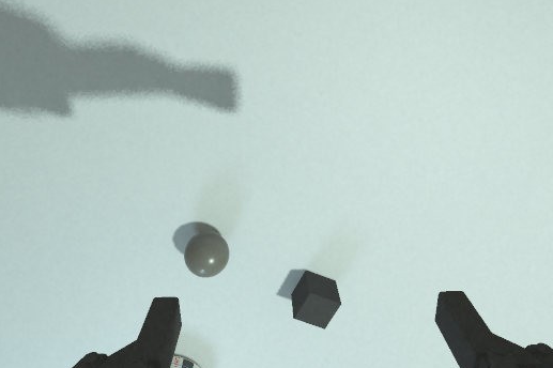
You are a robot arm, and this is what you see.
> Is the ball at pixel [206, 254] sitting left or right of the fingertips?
Left
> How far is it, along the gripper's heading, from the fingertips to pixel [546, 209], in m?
0.215 meters
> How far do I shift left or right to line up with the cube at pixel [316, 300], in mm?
Right by 29 millimeters
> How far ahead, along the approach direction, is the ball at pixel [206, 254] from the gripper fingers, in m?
0.172 meters
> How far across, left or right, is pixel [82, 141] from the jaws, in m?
Left by 0.183 meters
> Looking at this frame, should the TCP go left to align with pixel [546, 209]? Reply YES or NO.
NO
